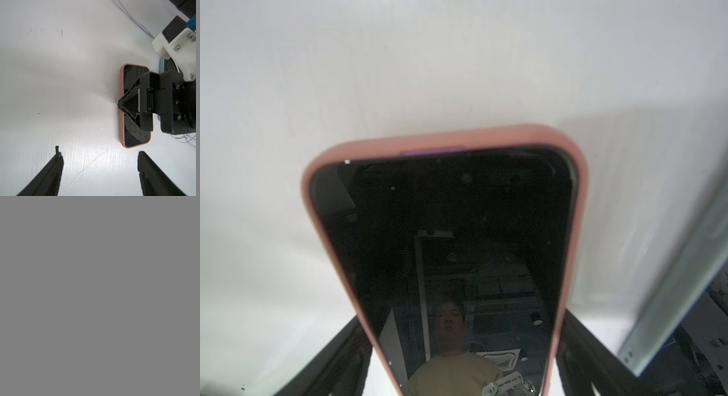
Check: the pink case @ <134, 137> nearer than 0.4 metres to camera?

yes

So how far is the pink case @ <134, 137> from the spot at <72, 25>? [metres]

0.229

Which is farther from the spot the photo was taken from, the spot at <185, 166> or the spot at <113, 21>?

spot at <185, 166>

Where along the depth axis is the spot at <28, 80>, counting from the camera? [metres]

0.180

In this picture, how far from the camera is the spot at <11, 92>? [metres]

0.173

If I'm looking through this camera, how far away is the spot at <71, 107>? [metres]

0.195

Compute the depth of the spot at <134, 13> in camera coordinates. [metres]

0.236

